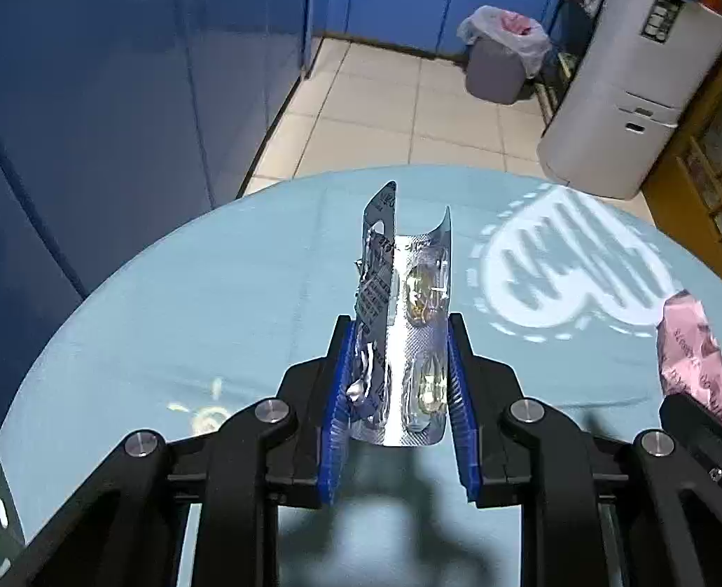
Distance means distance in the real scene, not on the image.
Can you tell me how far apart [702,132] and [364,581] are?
1.368 meters

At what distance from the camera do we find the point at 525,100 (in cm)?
144.1

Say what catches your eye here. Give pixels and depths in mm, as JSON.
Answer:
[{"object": "round light-blue table", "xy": [191, 326], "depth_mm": 203}, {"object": "pink wrapper", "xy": [692, 354], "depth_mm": 123}, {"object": "grey trash bin", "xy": [499, 59], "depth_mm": 1249}, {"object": "silver blister pack", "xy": [401, 284], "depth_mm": 118}, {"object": "white appliance", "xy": [632, 87], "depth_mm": 866}]

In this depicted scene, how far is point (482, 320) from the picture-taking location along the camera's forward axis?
8.79 inches

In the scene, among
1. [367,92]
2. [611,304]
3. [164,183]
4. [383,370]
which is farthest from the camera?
[367,92]

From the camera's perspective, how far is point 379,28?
1.444 metres

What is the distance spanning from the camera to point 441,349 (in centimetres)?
11.1

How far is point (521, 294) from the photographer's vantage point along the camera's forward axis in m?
0.234

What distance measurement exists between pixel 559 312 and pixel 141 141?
21.29 inches

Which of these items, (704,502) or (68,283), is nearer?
(704,502)

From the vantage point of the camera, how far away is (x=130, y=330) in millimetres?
196

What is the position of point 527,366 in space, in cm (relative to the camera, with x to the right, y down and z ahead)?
(8.5, 4.0, 21.1)

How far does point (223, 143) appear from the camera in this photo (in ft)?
2.686

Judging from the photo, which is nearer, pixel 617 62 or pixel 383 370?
pixel 383 370

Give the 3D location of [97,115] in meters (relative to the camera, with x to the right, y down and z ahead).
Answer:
(-0.302, -0.184, 0.390)

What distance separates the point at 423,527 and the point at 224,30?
785 mm

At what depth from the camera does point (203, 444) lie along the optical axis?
0.081 metres

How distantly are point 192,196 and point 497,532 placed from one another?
0.734m
